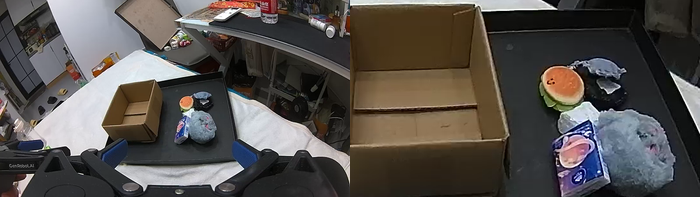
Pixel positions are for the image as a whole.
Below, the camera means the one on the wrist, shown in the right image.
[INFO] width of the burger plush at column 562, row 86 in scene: 5.3 centimeters.
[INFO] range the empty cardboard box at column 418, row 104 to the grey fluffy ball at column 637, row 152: 24.6 centimeters.
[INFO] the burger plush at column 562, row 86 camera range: 53.9 centimeters.
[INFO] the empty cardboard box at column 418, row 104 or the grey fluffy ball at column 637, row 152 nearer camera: The grey fluffy ball.
